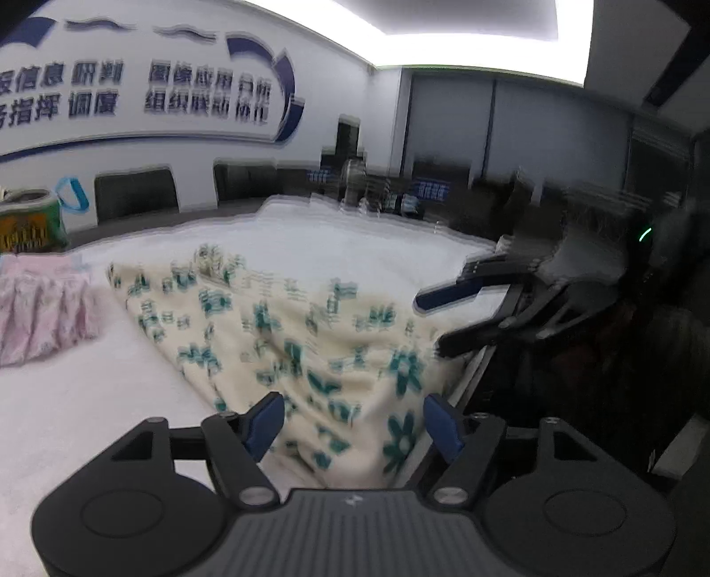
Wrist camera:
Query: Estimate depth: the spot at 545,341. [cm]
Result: That's 17.7 centimetres.
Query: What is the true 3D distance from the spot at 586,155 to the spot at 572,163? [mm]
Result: Estimated: 230 millimetres.
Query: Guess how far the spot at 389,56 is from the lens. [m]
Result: I'd estimate 3.328 metres.
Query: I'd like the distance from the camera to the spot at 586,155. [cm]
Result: The camera is 284.3 centimetres from the spot at 586,155.
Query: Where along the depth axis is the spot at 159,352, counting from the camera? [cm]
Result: The camera is 23.4 centimetres from the spot at 159,352.
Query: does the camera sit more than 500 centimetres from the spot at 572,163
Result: nope
